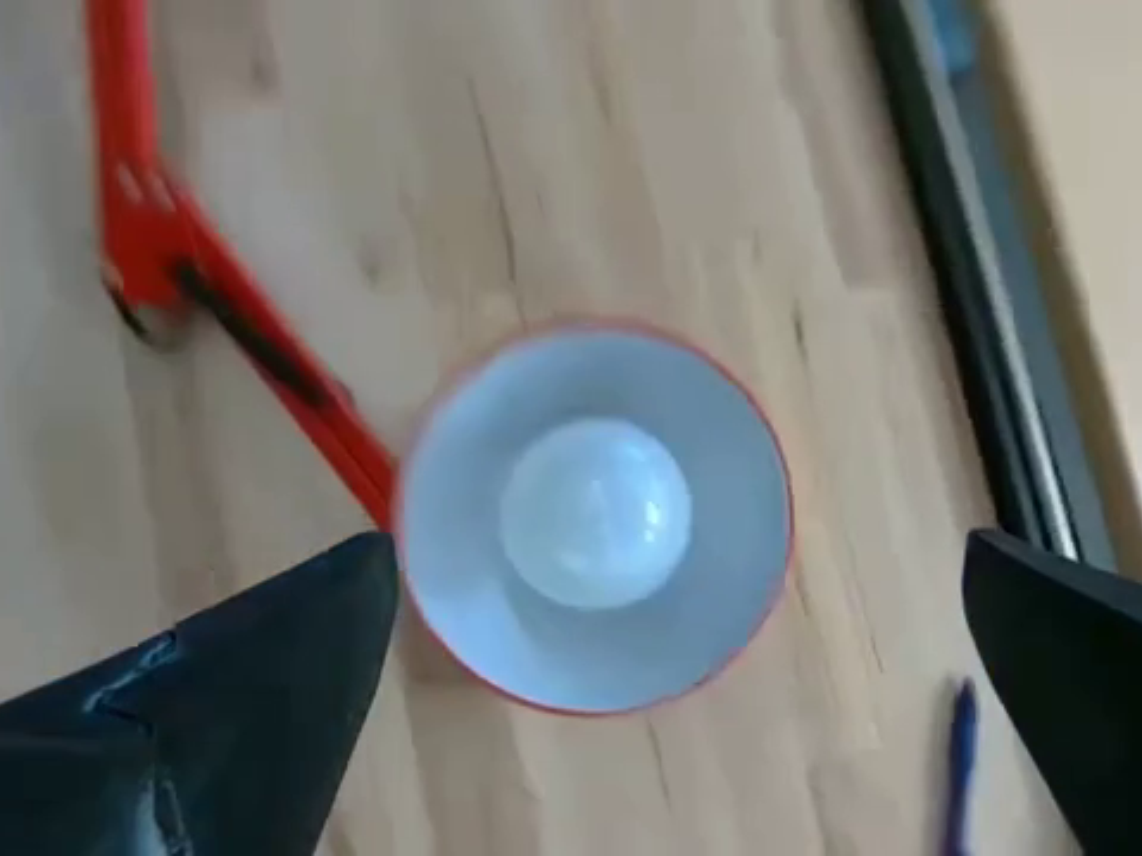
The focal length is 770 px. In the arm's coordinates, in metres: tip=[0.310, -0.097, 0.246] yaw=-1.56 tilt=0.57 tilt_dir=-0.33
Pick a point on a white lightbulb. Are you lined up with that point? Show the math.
White lightbulb: at (595, 512)
Where the gripper would land: (556, 561)
Offset right in the picture ~ 0.011 m
Offset up in the picture ~ 0.015 m
Picture right, in the arm's axes = (cos(yaw), sin(yaw)) = (cos(-1.56), sin(-1.56)) = (0.011, -1.000)
Picture up, in the arm's axes = (-sin(yaw), cos(yaw)) = (1.000, 0.011)
Move = offset right * picture right + offset up * picture up = 0.011 * (0.011, -1.000) + 0.015 * (1.000, 0.011) = (0.015, -0.011) m
Goal = tip + move = (0.310, -0.097) + (0.015, -0.011) = (0.325, -0.108) m
Distance to move = sqrt(0.015**2 + (-0.011)**2) = 0.019 m
Lined up (within 0.02 m)? 0.019 < 0.02, so yes
